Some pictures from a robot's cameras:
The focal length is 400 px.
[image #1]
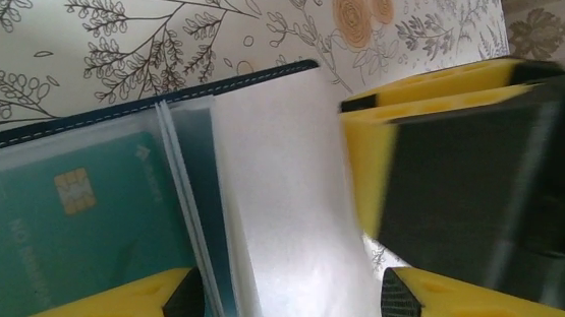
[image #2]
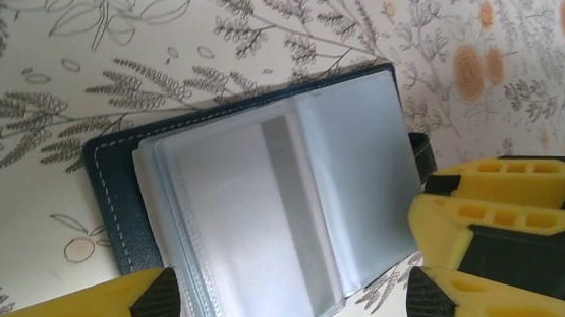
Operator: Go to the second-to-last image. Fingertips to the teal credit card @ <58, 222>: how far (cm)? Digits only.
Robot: 6.2
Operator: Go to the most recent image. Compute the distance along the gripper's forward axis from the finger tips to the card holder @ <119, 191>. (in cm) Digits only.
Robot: 3.6
